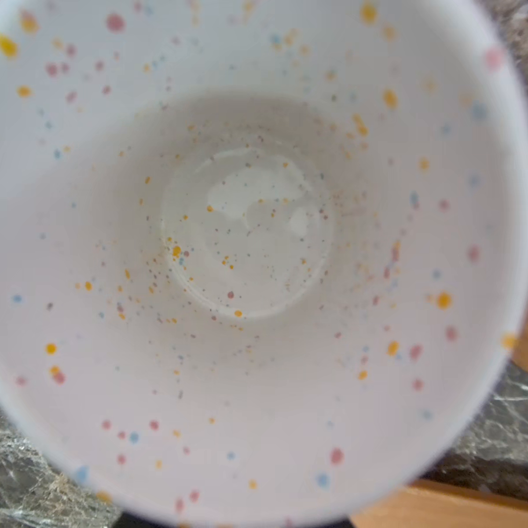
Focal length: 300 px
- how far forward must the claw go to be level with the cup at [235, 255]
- About 2.2 inches, forward only.
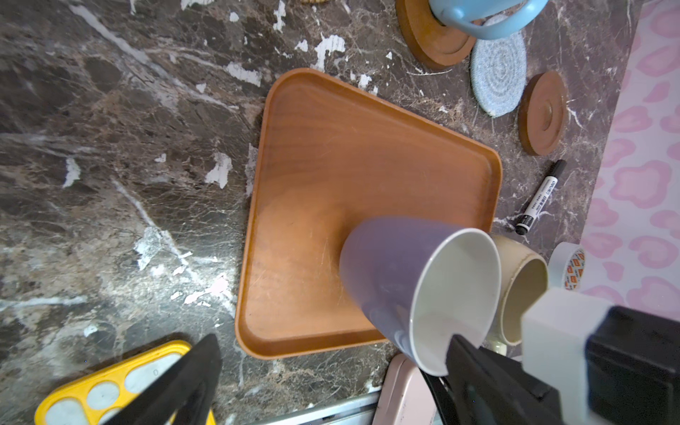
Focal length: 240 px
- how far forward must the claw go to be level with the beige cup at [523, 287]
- About 5.0 inches, forward only.
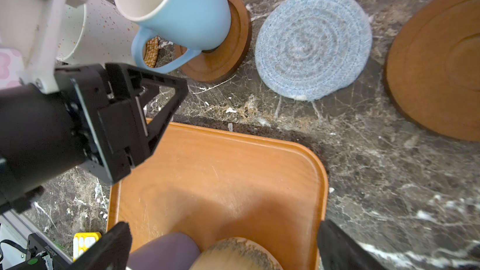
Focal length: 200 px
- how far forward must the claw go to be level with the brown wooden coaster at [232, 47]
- About 7.3 inches, forward only.
